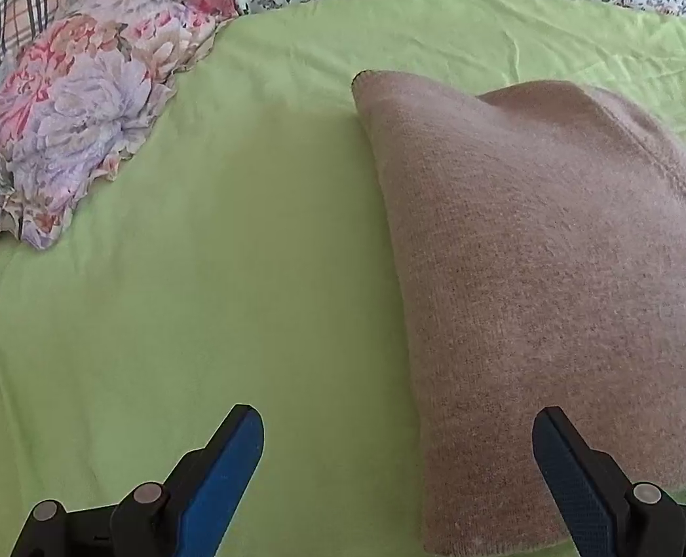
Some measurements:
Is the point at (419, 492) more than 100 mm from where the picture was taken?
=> Yes
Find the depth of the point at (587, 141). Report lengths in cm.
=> 21.3 cm
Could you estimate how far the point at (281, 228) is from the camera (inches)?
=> 10.5 in
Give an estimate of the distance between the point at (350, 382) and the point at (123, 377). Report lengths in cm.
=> 14.6 cm
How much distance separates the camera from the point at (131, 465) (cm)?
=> 18.4 cm
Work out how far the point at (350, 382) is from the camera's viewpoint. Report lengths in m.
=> 0.190 m
